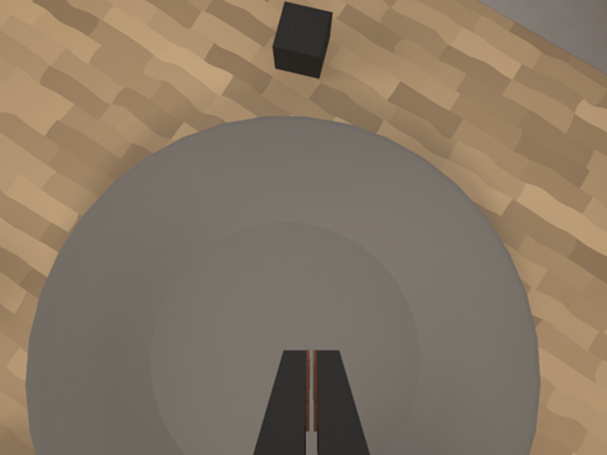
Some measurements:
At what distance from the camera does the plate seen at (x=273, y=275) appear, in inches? 9.0
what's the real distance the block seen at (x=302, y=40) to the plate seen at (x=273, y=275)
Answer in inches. 4.6
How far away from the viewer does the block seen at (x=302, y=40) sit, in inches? 8.8
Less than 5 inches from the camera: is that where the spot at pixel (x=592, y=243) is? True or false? False.
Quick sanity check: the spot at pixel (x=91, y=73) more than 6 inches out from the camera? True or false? True.
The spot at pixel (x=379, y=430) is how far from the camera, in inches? 8.6
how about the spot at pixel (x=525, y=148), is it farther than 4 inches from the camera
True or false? True.
